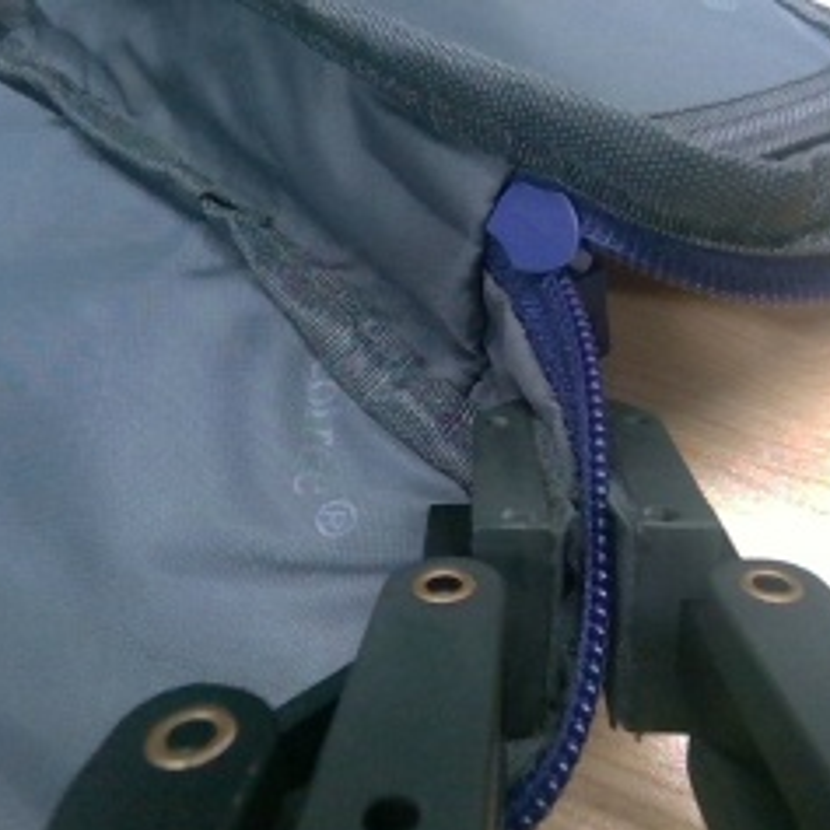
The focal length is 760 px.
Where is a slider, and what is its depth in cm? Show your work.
Location: (530, 222)
Edge pixels: (534, 187), (534, 271)
Span in the image = 271 - 187 = 84 px
Real span: about 1.0 cm
Distance = focal length * real span / span in the image = 760 * 1.0 / 84 = 9.0 cm
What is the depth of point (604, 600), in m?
0.082
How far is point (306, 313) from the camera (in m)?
0.120
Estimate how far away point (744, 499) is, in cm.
11.9
